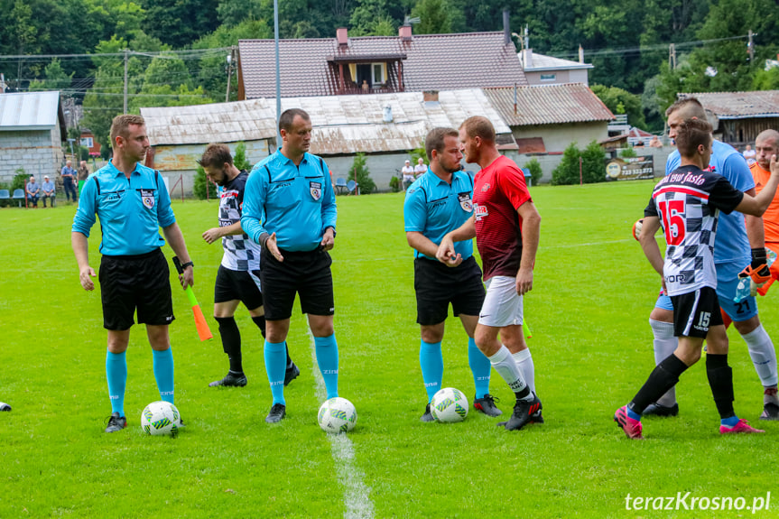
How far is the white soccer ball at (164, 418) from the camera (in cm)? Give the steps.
Edge pixels: (140, 419), (181, 419)
True span: about 30.8 cm
Span in the image = 181 - 140 = 41 px
Focal length: about 780 px
Distance from the camera = focal length * true span / span in the image = 780 * 30.8 / 41 = 586.0 cm
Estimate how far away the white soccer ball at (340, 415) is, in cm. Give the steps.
Edge pixels: (317, 415), (357, 415)
True span: about 29.9 cm
Span in the image = 357 - 317 = 40 px
Distance from the camera = focal length * true span / span in the image = 780 * 29.9 / 40 = 583.0 cm
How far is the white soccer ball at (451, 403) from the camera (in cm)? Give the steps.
Edge pixels: (430, 405), (468, 405)
True span: about 29.9 cm
Span in the image = 468 - 430 = 38 px
Distance from the camera = focal length * true span / span in the image = 780 * 29.9 / 38 = 613.7 cm
